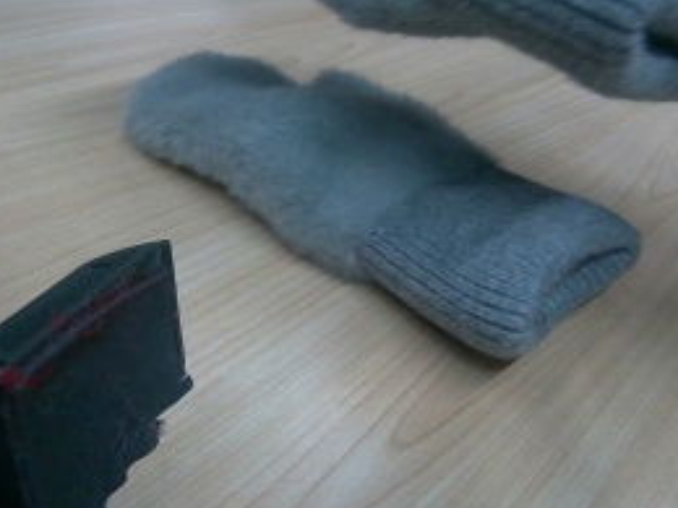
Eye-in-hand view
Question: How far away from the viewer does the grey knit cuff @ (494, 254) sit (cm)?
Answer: 17.0 cm

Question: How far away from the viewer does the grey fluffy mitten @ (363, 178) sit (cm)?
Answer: 20.9 cm

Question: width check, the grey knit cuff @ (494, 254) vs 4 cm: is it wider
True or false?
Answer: True

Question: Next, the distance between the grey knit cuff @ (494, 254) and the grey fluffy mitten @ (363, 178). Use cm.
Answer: 6.3 cm

